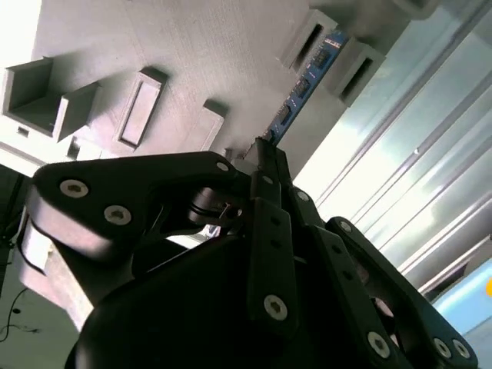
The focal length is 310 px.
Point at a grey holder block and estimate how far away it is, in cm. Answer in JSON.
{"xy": [149, 84], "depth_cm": 20.1}
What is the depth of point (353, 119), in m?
0.225
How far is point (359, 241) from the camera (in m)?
0.116
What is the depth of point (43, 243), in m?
0.071
